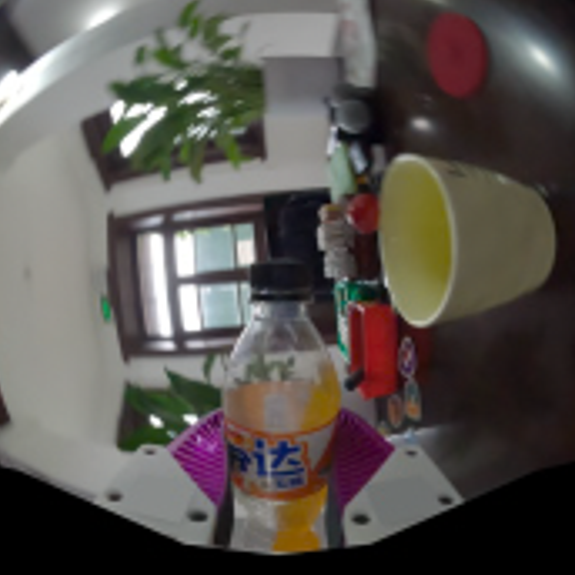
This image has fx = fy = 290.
[request] What is the depth value of the yellow cup in mm? If something is missing from the image, reply "none".
[reply] 103 millimetres
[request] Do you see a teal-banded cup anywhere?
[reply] no
[request] How far is the spot at [325, 85] away from the spot at [285, 493] in mm?
[reply] 616 millimetres
[request] Less than 2000 millimetres from the camera: is that where the spot at [188, 319] is?
[reply] no
